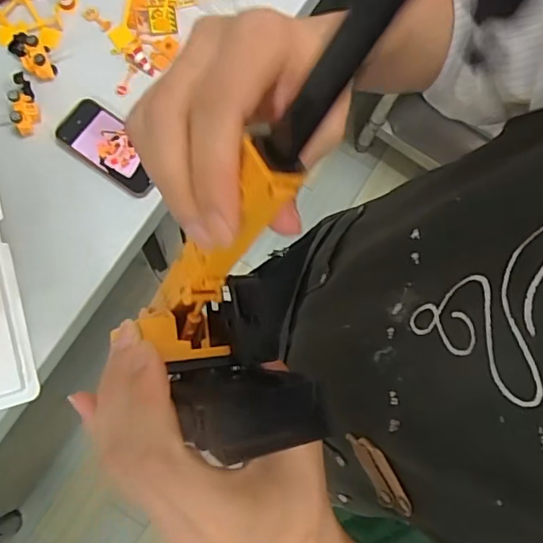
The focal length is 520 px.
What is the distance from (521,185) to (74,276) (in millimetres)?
539

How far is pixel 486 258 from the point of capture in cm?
28.8

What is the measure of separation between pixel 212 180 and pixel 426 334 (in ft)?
0.582

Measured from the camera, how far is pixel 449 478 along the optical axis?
0.293 m

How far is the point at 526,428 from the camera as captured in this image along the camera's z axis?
249 millimetres

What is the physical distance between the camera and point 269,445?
0.686ft

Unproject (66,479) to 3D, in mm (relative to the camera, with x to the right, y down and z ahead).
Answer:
(-537, 544, 1332)

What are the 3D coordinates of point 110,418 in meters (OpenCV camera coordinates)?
(-0.071, 0.065, 0.225)

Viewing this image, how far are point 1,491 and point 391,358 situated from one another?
4.159 feet

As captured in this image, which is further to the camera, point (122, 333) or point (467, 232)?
point (467, 232)

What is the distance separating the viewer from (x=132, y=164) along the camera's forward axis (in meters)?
0.688

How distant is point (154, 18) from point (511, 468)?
72.9 cm

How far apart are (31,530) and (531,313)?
55.02 inches

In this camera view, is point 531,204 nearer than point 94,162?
Yes

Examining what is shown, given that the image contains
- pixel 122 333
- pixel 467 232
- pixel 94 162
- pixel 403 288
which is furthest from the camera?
pixel 94 162

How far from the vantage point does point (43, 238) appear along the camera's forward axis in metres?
0.669

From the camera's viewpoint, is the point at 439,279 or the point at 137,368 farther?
the point at 439,279

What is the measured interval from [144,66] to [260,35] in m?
0.587

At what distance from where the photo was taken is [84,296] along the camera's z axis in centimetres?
65.8

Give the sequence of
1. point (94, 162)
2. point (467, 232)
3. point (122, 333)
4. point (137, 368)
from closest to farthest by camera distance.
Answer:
point (137, 368) < point (122, 333) < point (467, 232) < point (94, 162)

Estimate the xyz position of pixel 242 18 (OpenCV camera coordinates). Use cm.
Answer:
(-1.1, -9.5, 19.9)

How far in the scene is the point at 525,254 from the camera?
26.4cm

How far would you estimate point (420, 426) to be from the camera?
312 mm
